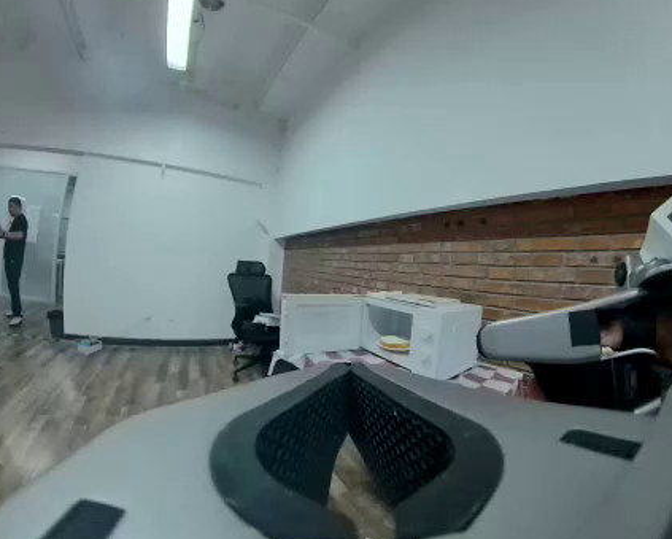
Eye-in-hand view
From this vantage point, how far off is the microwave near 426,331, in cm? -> 74.2
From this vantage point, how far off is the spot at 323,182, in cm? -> 196.0
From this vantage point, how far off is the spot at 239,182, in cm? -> 284.7
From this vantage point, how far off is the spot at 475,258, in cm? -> 98.8
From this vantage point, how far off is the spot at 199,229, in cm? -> 265.0
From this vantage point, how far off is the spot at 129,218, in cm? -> 220.9
